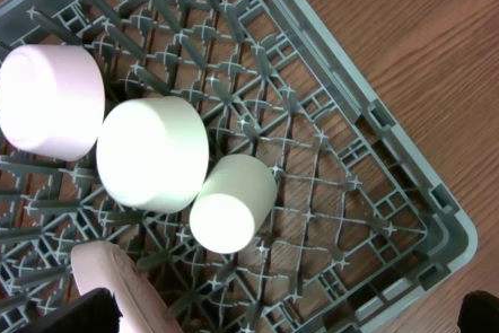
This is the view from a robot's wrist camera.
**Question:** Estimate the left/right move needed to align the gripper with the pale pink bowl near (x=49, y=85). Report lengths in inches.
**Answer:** left 8.5 inches

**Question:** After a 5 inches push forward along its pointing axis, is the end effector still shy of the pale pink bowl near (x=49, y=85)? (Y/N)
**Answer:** Y

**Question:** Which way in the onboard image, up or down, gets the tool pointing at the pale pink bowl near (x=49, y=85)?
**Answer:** up

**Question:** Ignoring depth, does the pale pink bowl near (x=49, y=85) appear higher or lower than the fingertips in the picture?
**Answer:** higher

